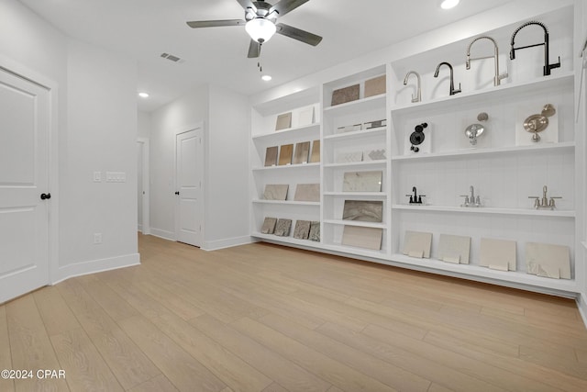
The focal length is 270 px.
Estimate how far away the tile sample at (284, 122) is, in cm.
474.6
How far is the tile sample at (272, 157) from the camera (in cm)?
496.9
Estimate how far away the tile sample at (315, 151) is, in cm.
429.7
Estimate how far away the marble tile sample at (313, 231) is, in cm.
430.1
